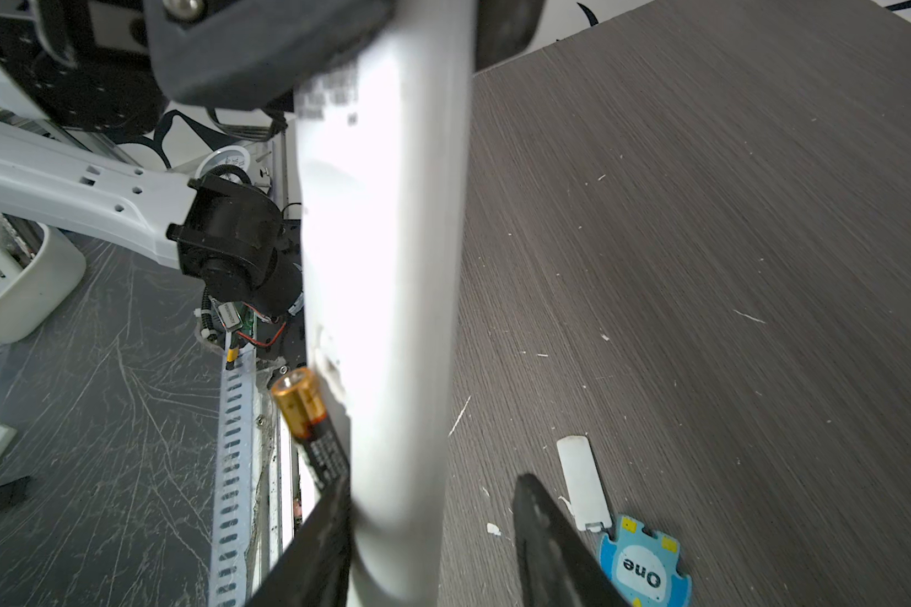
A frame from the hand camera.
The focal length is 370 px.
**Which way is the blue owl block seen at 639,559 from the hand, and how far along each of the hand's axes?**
5.4 in right; 7.1 in down; 3.1 in forward

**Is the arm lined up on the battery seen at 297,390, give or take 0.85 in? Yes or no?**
No

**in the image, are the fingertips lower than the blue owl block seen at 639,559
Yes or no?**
No

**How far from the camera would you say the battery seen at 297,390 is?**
3.5 in

